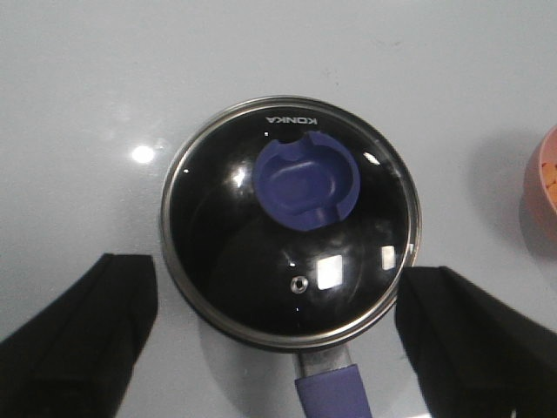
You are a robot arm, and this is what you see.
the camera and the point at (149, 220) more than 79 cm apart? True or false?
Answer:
False
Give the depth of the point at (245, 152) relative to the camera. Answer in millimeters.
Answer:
About 288 mm.
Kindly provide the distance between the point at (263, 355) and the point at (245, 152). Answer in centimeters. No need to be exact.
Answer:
Straight line: 16 cm.
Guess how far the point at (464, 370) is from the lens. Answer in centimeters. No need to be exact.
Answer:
8 cm from the camera.
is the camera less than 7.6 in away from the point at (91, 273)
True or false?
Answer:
True
